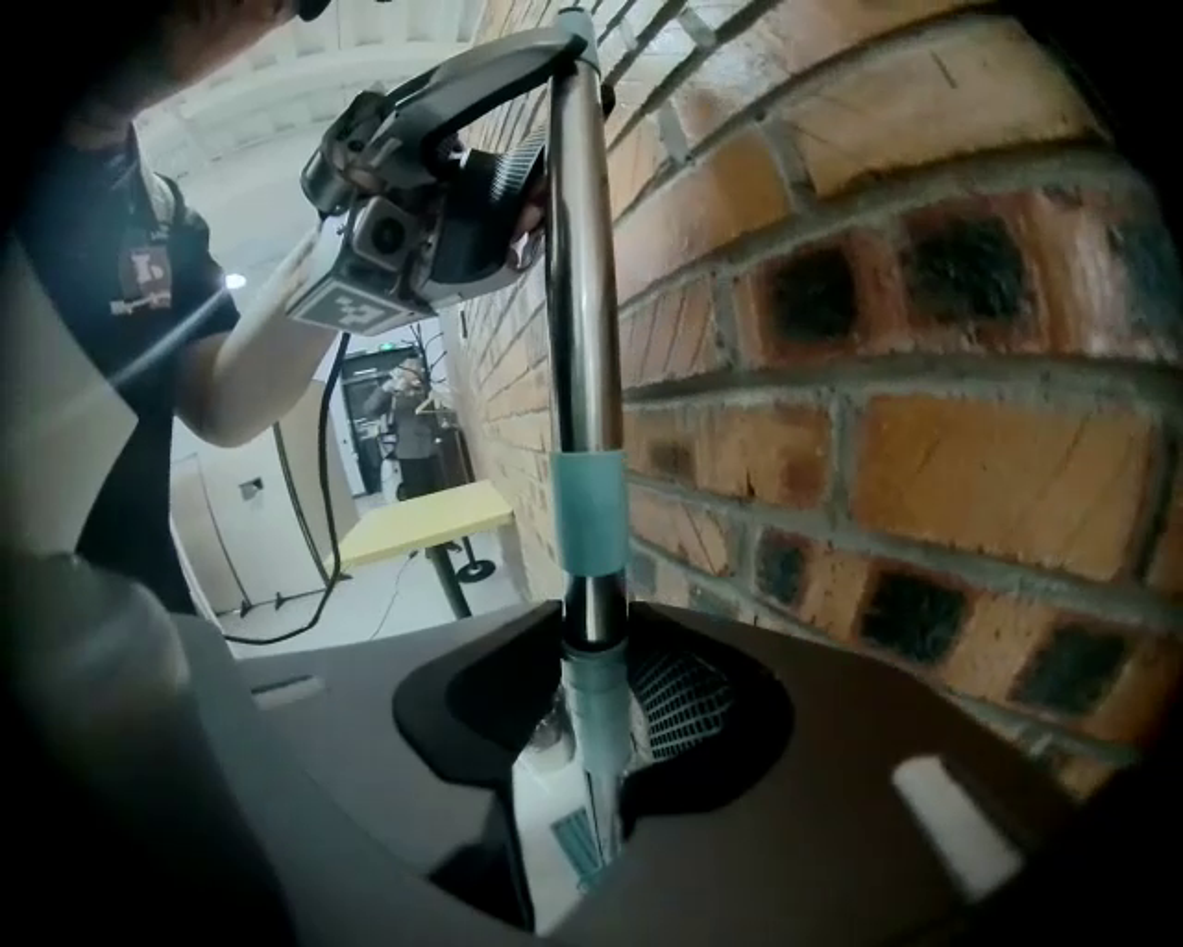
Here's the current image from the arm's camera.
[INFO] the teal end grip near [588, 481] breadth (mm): 25
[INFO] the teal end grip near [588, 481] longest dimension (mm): 44
